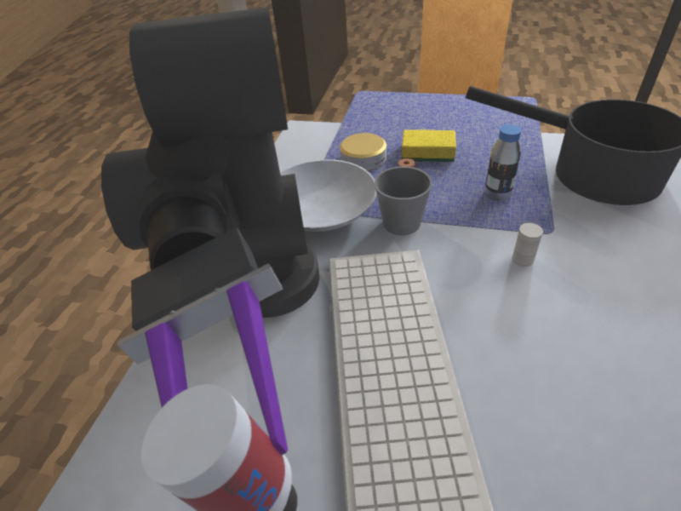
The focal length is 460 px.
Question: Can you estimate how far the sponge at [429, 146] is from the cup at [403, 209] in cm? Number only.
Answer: 22.4

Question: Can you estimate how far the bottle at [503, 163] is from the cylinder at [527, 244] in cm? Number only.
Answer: 15.2

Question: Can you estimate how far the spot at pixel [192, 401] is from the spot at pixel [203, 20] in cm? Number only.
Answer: 29.7

